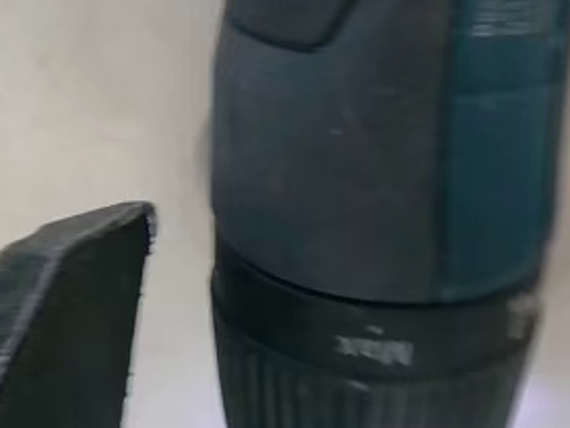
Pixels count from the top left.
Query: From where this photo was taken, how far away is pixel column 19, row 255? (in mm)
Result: 82mm
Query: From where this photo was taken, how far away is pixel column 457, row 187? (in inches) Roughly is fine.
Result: 3in
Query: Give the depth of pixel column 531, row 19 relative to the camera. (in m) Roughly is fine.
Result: 0.07m
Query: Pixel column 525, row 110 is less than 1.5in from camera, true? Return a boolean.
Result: false
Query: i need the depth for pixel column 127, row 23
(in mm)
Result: 109mm
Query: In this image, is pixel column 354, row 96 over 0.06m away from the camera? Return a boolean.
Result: true
